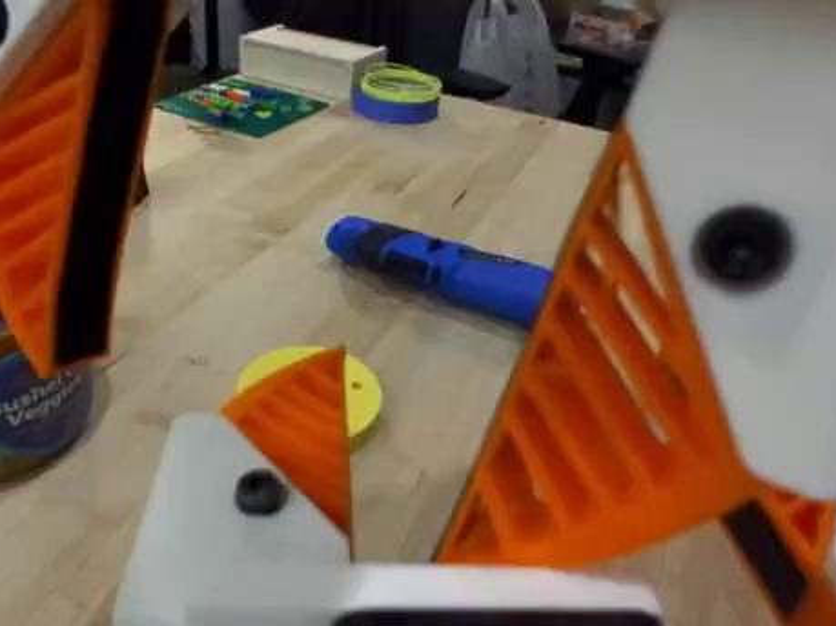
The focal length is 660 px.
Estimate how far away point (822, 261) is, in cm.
9.2
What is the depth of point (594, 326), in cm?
11.9
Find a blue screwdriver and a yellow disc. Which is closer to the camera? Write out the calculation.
Blue screwdriver: at (489, 282), depth ≈ 48.5 cm
Yellow disc: at (363, 388), depth ≈ 40.5 cm
Comparison: 40.5 < 48.5
Closer to the camera: yellow disc
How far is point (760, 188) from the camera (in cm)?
9.3
